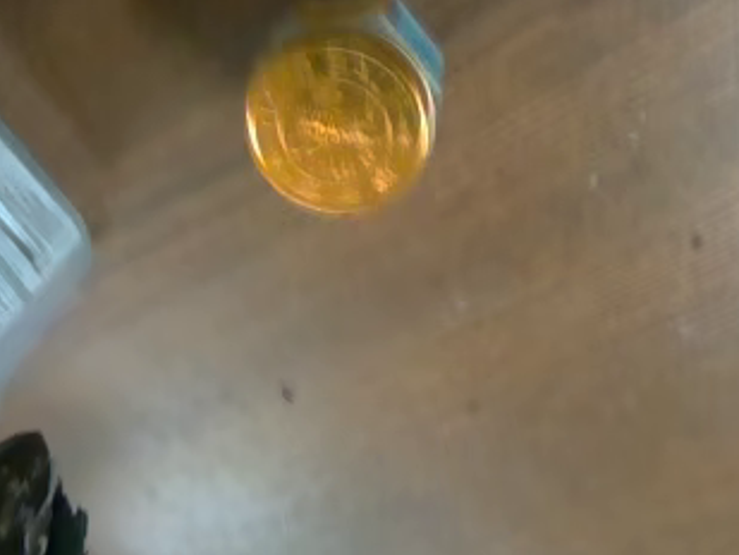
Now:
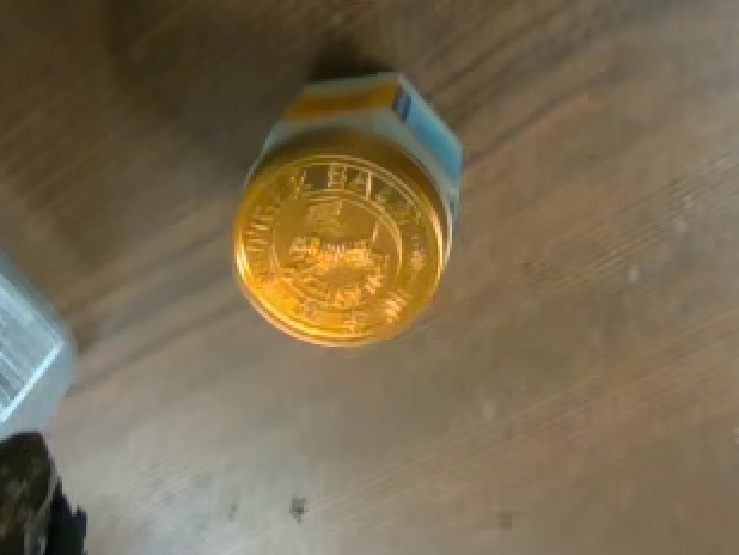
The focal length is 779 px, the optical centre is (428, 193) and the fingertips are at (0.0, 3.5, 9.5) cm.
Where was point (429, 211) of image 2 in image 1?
[415, 100]
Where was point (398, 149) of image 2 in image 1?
[389, 47]
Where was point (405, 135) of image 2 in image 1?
[396, 36]
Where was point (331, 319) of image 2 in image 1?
[328, 193]
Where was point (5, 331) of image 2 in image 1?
[33, 213]
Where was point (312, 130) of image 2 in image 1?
[314, 30]
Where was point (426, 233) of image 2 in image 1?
[413, 118]
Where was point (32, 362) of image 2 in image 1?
[55, 244]
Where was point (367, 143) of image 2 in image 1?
[363, 38]
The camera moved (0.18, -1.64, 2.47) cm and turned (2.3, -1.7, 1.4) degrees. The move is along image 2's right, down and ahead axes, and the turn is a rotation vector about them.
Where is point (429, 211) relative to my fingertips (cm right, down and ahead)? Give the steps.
Match in image 1: (415, 100)
Lens distortion: small
Without the rotation = (415, 100) rotated by (-2.3, 1.7, -1.4) degrees = (436, 132)
Disparity in y = 132 - 211 = -79 px
Pixels from centre = 132 - 193 = -61 px
Depth = (focal length × move down - pixels from centre × move ahead) / disparity = (779 × (-1.64) - (-61) × 2.47) / (-79) = (-1277.56 - (-150.67)) / (-79) = -1126.89 / (-79) = 14.3 cm
Right of the camera = (x - centre x) × depth / focal length = (429 - 428) × 14.3 / 779 = 0.0 cm
Down from the camera = (y - centre y) × depth / focal length = (211 - 193) × 14.3 / 779 = 0.3 cm
From the fingertips = (right, down, depth) - fingertips = (0.0, 0.3, 14.3) - (0.0, 3.5, 9.5) = (0.0, -3.2, 4.8) cm
If I closed now, would that point be between the fingertips? no
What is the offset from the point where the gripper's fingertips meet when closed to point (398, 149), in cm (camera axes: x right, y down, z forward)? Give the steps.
Match in image 1: (389, 47)
Lens distortion: small
Without the rotation = (389, 47) rotated by (-2.3, 1.7, -1.4) degrees = (409, 80)
Disparity in y = 80 - 149 = -69 px
Pixels from centre = 80 - 193 = -113 px
Depth = (focal length × move down - pixels from centre × move ahead) / disparity = (779 × (-1.64) - (-113) × 2.47) / (-69) = (-1277.56 - (-279.11)) / (-69) = -998.45 / (-69) = 14.5 cm
Right of the camera = (x - centre x) × depth / focal length = (398 - 428) × 14.5 / 779 = -0.6 cm
Down from the camera = (y - centre y) × depth / focal length = (149 - 193) × 14.5 / 779 = -0.8 cm
From the fingertips = (right, down, depth) - fingertips = (-0.6, -0.8, 14.5) - (0.0, 3.5, 9.5) = (-0.6, -4.3, 5.0) cm
If I closed now, would that point be between the fingertips? no
